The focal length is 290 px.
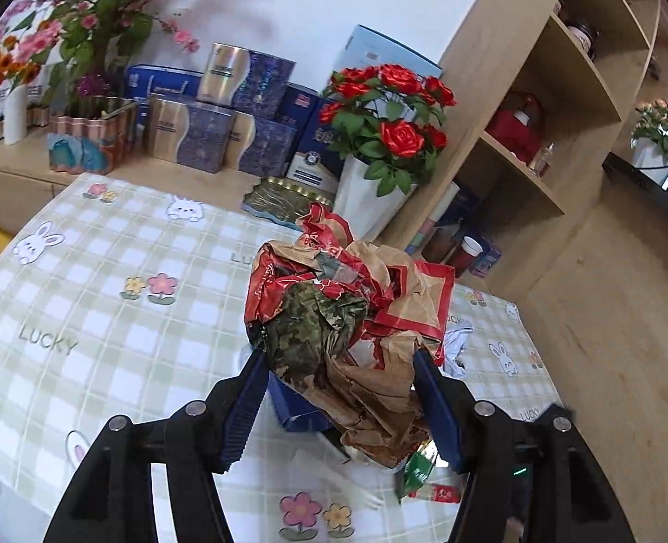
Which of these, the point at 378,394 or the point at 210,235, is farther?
the point at 210,235

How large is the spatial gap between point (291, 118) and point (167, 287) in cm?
56.1

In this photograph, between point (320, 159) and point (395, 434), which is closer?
point (395, 434)

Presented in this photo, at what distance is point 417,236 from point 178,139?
657 millimetres

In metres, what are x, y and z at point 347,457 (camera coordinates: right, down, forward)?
(0.015, 0.206, 0.268)

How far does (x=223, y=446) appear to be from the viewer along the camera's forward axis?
0.197 feet

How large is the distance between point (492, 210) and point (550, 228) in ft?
0.874

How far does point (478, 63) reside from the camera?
481 millimetres

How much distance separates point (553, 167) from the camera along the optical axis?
0.658 metres

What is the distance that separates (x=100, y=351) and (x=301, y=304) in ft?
0.891

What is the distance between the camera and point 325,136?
0.723 metres

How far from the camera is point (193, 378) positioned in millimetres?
266

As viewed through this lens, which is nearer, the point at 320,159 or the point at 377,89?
the point at 377,89

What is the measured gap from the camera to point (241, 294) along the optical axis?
384 mm

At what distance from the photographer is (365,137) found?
50.2 centimetres

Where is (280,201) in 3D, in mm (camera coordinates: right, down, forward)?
(-131, -170, 673)

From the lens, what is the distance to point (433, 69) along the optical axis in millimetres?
615

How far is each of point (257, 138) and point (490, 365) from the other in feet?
2.498

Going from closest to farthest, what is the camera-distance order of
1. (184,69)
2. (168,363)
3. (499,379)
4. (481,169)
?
(168,363), (499,379), (184,69), (481,169)

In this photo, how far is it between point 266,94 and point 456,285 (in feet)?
2.221

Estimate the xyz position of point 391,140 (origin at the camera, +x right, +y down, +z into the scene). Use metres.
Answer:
(0.097, -0.225, 0.448)

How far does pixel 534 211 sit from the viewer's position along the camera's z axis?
72.3cm

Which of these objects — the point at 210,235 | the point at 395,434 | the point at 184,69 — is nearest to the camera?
the point at 395,434
